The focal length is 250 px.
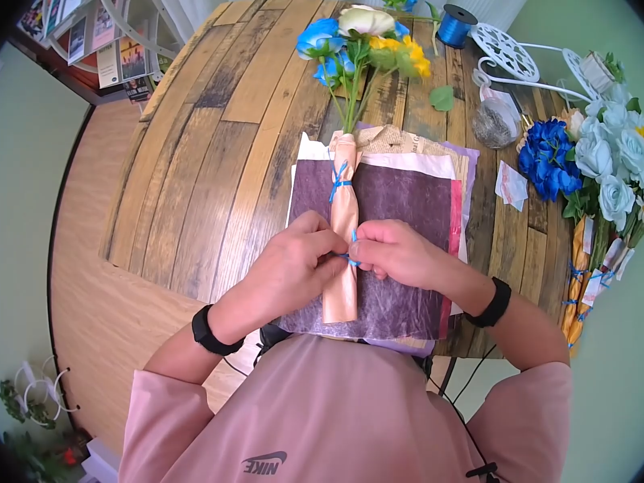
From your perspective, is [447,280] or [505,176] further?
[505,176]

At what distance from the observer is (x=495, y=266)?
0.370 meters

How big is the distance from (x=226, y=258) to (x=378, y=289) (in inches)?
9.58

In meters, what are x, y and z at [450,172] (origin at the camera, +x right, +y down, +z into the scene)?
(0.217, -0.118, 0.372)

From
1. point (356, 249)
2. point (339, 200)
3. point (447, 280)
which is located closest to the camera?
point (447, 280)

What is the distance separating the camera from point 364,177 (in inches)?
14.77

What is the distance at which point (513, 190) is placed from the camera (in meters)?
0.380

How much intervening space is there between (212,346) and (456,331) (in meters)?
0.373

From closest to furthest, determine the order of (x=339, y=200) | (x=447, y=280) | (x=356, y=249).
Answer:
(x=447, y=280)
(x=356, y=249)
(x=339, y=200)

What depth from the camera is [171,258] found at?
380 mm

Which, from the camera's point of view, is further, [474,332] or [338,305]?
[474,332]

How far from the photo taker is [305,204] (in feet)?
1.242

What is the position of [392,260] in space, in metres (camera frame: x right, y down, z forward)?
(0.074, 0.020, 0.254)

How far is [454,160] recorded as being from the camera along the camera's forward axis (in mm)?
380

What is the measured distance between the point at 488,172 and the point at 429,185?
14.7cm

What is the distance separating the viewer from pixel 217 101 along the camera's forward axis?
16.06 inches

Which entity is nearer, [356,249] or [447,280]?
[447,280]

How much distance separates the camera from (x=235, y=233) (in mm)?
385

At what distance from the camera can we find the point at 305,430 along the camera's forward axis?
18.8cm

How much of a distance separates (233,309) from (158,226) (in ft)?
0.904

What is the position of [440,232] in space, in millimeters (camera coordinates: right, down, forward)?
(189, -14, 368)

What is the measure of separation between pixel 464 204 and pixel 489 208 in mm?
59

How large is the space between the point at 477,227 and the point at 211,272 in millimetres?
461
